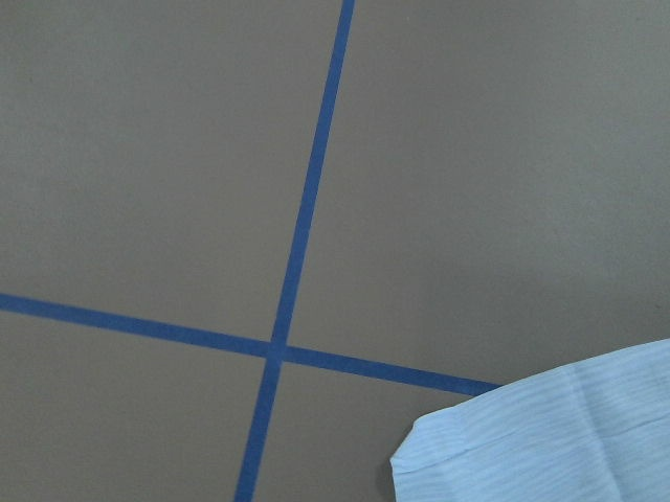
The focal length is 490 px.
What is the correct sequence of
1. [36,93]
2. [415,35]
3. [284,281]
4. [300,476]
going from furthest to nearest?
[415,35], [36,93], [284,281], [300,476]

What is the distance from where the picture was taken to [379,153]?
357 mm

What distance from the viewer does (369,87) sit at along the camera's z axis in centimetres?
37.7

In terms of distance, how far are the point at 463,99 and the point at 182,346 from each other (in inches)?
10.94

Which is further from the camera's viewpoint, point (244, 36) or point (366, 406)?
point (244, 36)

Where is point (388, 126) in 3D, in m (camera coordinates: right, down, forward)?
(0.040, -0.096, 0.367)

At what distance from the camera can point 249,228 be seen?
0.323m

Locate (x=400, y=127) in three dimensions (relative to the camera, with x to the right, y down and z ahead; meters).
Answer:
(0.049, -0.096, 0.368)

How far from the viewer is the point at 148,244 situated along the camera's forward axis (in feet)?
1.018

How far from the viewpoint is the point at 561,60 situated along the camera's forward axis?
1.356ft

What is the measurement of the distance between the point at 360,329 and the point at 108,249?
166 mm

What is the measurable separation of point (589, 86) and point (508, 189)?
0.135 metres

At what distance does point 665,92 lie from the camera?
0.416 m

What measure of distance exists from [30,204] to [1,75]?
0.106 meters

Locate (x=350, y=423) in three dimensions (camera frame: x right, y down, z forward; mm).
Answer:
(9, 100, 288)

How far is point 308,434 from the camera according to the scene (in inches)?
11.11

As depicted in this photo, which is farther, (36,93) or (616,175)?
(616,175)

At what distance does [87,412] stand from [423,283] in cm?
21.6

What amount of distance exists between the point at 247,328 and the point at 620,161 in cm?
31.5

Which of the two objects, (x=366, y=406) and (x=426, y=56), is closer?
(x=366, y=406)

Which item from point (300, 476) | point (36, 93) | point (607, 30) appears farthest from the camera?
point (607, 30)

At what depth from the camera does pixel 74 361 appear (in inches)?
11.03

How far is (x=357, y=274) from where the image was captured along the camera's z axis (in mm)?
321
